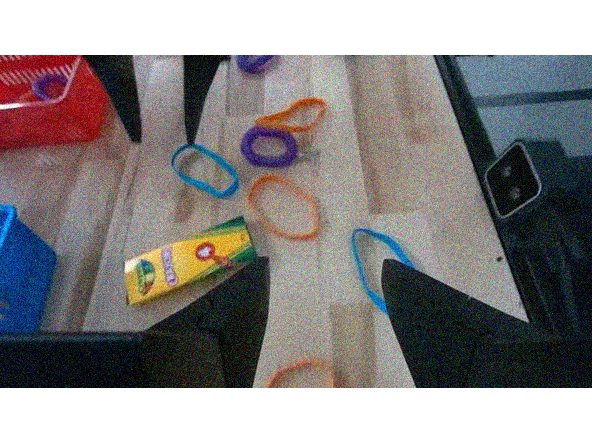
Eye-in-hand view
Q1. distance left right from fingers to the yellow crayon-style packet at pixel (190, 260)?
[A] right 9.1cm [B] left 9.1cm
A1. B

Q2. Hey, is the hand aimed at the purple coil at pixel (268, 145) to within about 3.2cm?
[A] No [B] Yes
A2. A

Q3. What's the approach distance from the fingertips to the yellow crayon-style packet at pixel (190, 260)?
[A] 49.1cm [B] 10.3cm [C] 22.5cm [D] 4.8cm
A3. B

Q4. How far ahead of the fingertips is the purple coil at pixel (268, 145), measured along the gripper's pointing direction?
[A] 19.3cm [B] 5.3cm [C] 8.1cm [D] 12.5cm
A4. A

